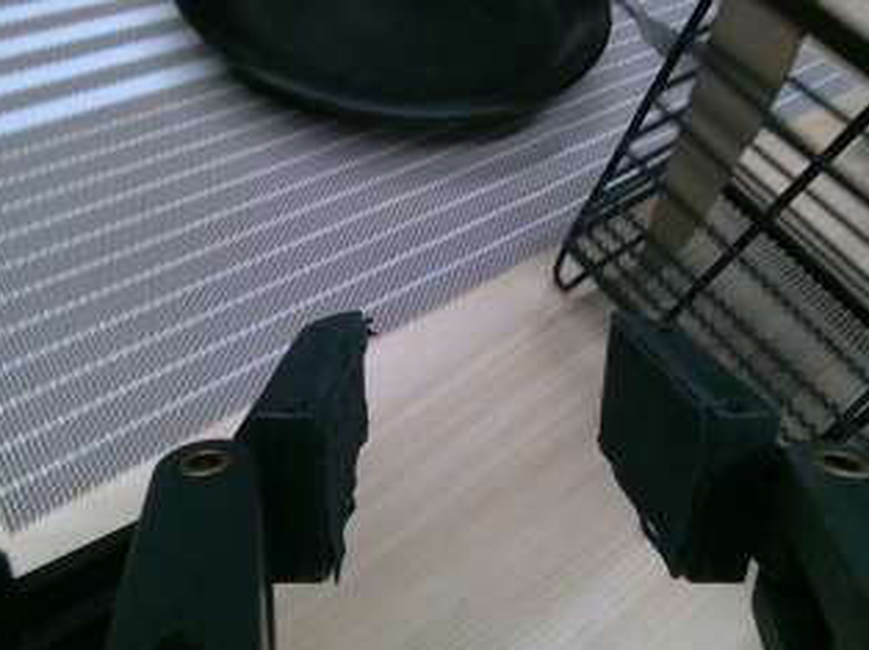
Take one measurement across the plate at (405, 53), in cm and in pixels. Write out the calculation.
Actual span ~ 15.7 cm
Edge pixels: (228, 60), (593, 60)
Span in pixels = 593 - 228 = 365 px
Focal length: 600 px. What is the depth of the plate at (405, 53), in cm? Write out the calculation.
Depth = focal length * actual span / span in pixels = 600 * 15.7 / 365 = 25.8 cm
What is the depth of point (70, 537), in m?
0.167
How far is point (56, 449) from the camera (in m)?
0.178
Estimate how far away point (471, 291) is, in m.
0.229
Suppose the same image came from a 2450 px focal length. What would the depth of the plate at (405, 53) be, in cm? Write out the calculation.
Depth = focal length * actual span / span in pixels = 2450 * 15.7 / 365 = 105.4 cm
